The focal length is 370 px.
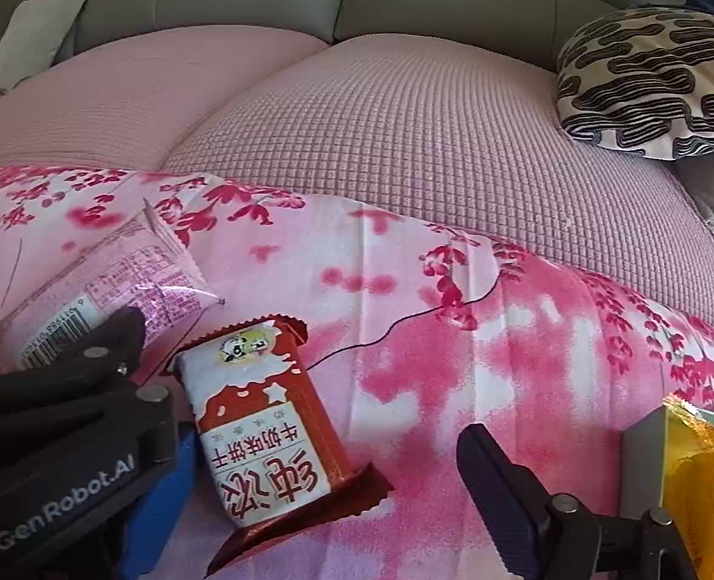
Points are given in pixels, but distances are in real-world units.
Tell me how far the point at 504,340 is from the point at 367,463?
0.078 meters

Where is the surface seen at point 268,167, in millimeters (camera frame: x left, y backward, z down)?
(60, -244, -86)

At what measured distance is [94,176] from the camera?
0.718ft

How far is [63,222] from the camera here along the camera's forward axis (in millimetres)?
177

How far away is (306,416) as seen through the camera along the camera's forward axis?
105 mm

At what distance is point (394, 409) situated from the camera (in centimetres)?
12.9

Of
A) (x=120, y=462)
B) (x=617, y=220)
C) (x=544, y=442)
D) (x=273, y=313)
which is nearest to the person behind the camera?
(x=120, y=462)

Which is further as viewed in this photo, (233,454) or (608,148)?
(608,148)

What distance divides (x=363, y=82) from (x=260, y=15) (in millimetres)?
488

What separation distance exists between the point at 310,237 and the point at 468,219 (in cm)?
9.9

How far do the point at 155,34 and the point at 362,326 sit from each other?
0.819 m

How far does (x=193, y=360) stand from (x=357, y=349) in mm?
62

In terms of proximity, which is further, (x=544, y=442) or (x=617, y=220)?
(x=617, y=220)

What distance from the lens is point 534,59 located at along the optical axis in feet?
1.746

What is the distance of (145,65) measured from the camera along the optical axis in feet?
1.411

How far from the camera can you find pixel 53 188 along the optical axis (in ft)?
0.662

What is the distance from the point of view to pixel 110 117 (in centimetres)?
32.0

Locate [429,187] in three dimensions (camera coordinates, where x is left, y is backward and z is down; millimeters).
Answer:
(-46, -228, -65)

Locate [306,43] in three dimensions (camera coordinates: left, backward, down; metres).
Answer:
(0.082, -0.584, -0.466)

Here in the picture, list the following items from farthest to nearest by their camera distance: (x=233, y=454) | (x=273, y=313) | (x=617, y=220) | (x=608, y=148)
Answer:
(x=608, y=148)
(x=617, y=220)
(x=273, y=313)
(x=233, y=454)

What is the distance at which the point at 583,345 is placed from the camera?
150mm

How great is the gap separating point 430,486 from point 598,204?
0.236 m

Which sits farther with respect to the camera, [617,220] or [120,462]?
[617,220]
